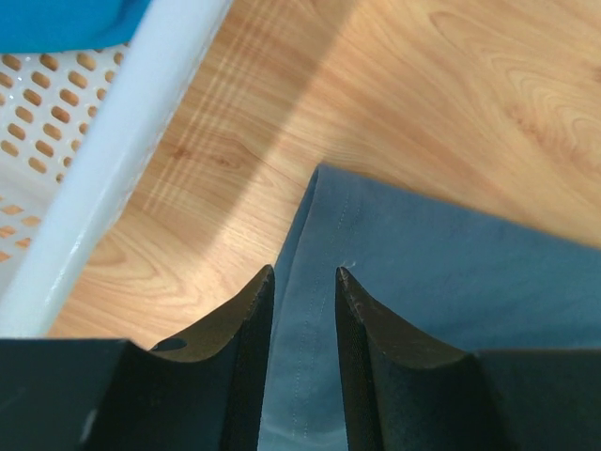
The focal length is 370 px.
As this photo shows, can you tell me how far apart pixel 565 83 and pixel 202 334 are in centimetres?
19.9

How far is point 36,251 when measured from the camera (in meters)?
0.09

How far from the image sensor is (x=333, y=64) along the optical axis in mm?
178

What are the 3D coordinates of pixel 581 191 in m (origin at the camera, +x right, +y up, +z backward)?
(0.138, 0.019, -0.182)

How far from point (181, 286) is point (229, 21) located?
0.14 meters

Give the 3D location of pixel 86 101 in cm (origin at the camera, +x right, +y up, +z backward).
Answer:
(-10.8, 6.2, -17.7)

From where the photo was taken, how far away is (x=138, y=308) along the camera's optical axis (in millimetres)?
198

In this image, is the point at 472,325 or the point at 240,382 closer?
the point at 240,382

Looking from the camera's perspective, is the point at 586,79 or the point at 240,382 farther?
the point at 586,79

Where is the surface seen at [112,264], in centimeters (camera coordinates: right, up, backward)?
(-10.4, -1.9, -19.5)

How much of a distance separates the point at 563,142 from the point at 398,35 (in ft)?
0.32

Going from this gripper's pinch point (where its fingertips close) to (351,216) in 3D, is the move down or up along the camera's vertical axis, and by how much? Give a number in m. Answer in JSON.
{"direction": "up", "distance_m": 0.026}

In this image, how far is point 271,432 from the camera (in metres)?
0.20

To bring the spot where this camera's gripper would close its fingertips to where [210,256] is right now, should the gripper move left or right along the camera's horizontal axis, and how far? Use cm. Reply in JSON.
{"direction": "left", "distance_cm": 5.0}

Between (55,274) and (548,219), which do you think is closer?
(55,274)

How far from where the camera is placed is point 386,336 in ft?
0.27

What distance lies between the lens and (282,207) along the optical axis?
0.618 ft

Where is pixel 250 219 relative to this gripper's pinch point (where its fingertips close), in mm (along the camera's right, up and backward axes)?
(-28, 25, -41)

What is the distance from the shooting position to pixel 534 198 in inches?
7.23

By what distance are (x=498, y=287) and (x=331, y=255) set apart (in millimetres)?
86

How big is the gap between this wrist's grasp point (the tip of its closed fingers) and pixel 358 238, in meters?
0.05

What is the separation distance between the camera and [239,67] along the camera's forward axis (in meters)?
0.18

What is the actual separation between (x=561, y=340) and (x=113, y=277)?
9.44 inches

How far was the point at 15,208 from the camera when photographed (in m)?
0.17

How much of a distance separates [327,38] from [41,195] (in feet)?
0.53
